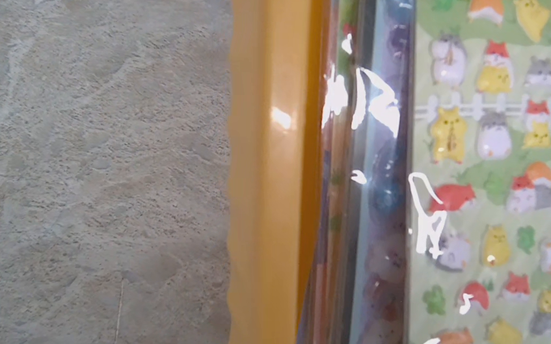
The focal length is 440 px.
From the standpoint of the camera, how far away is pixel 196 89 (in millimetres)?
210

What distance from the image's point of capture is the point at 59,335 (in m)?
0.171

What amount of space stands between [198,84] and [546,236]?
0.505ft

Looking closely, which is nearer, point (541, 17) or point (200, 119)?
point (541, 17)

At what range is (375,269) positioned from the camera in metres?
0.125

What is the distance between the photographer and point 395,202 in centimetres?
12.2

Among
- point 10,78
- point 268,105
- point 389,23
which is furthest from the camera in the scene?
point 10,78

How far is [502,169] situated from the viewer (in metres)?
0.124

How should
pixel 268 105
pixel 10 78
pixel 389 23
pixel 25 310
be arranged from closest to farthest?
pixel 268 105
pixel 389 23
pixel 25 310
pixel 10 78

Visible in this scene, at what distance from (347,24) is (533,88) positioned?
57 millimetres

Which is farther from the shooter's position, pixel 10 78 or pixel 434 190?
pixel 10 78

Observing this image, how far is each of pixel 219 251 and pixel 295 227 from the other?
0.125 m

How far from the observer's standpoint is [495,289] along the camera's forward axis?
0.131 m

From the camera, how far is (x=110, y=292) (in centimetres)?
17.9

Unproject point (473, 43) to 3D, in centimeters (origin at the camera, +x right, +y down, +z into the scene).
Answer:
(5.3, -3.2, 11.5)

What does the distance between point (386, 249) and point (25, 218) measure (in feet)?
0.477

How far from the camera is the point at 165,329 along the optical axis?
0.178 m

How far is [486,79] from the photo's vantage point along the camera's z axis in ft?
0.385

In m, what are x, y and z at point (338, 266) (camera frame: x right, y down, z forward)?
(0.018, 0.025, 0.125)

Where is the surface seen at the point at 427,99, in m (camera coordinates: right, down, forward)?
(0.041, -0.018, 0.116)

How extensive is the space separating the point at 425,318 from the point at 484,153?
0.047 meters

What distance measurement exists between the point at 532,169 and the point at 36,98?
19.8 cm

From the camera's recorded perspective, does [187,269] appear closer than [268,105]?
No
